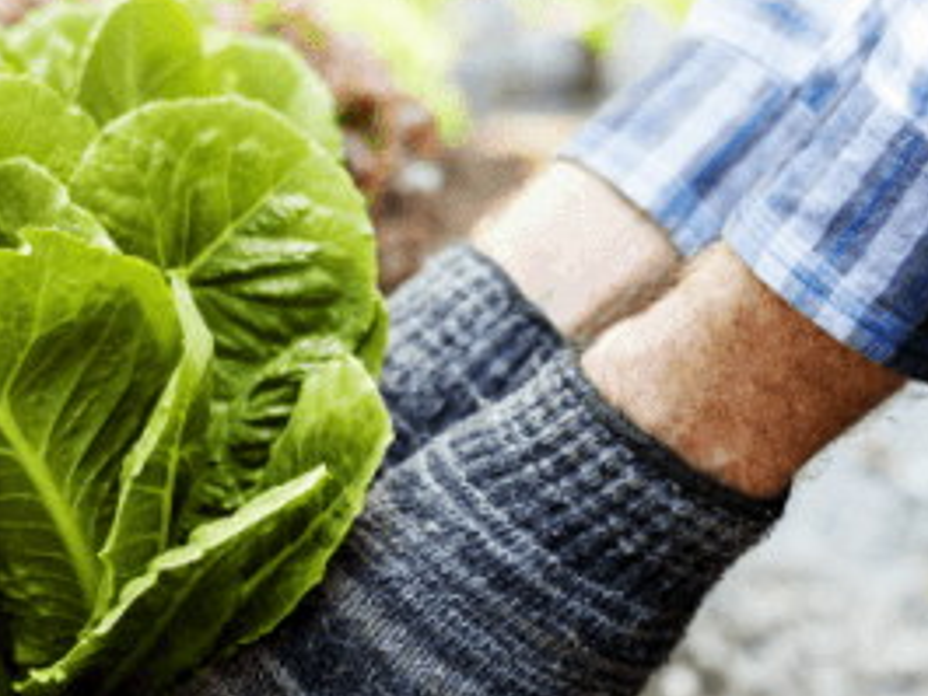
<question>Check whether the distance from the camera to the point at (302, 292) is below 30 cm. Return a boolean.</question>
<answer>false</answer>
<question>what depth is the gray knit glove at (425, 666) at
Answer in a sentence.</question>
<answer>I'd say 71.5 cm.</answer>
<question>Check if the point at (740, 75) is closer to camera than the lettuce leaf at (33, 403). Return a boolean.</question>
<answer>false</answer>
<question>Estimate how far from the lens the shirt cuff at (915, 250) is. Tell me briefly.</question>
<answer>About 69.5 cm from the camera.</answer>
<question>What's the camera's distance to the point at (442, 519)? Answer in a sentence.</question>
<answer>The camera is 72.3 cm from the point at (442, 519).</answer>
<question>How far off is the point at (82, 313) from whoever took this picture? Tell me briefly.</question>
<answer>Depth: 69.6 cm.</answer>
